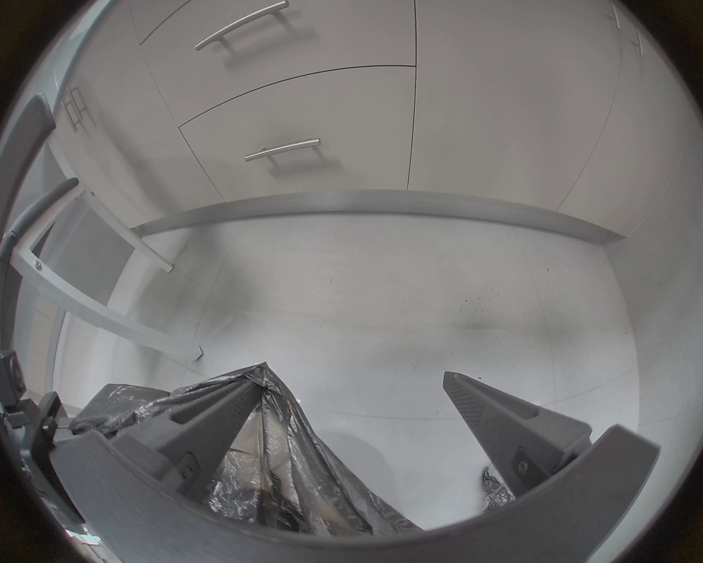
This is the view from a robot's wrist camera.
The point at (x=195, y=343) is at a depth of 36.0 cm.
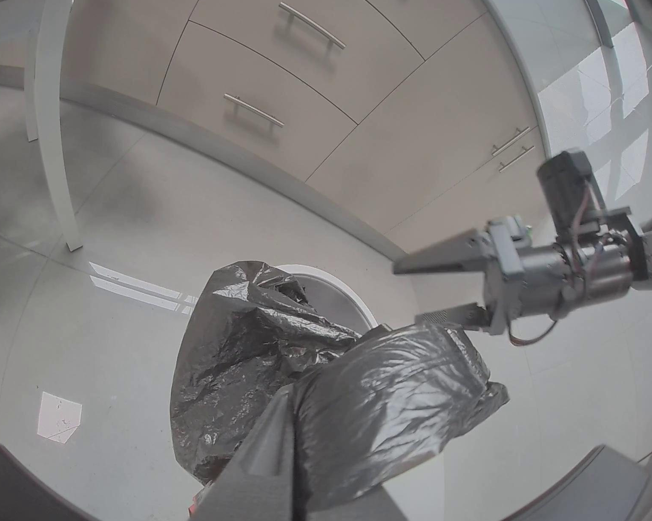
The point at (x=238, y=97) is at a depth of 41.5 cm.
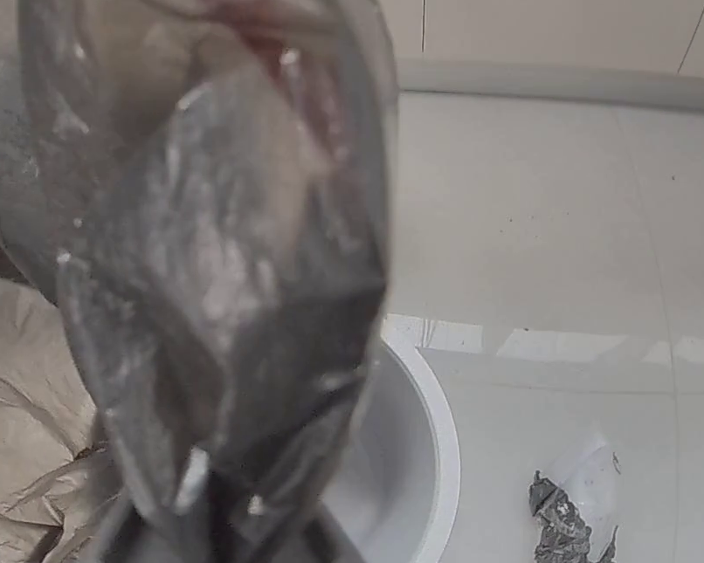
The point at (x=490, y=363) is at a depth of 53.7 cm.
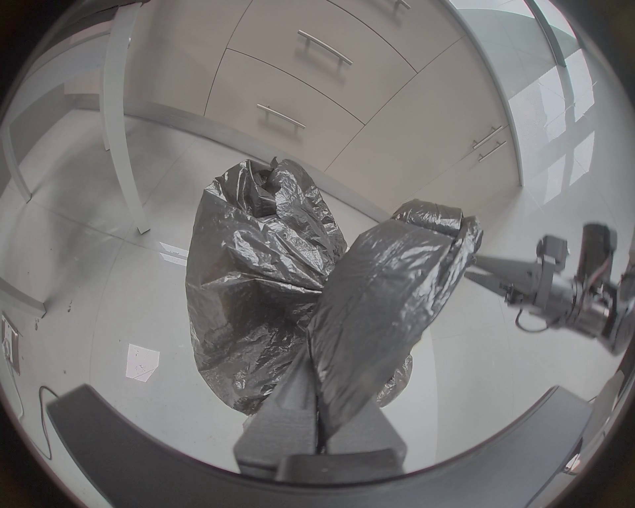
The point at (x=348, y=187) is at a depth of 65.7 cm.
